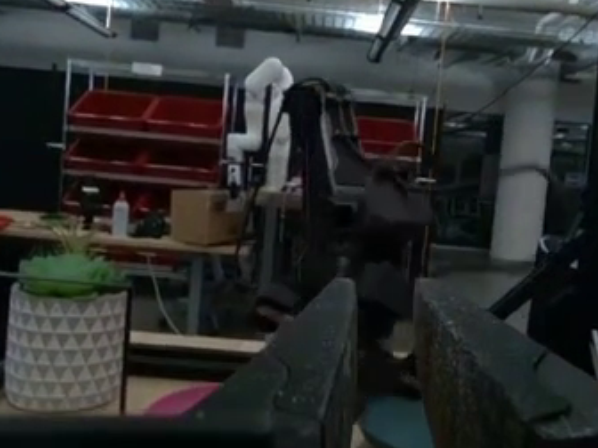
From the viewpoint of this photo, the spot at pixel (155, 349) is 82.4 centimetres away.
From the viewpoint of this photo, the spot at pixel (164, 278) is 352.1 centimetres away.
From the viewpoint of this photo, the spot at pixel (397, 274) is 50.8 centimetres away.
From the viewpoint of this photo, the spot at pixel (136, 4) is 477.3 centimetres away.
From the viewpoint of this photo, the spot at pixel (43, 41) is 488.6 centimetres away.
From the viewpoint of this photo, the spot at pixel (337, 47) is 502.1 centimetres away.
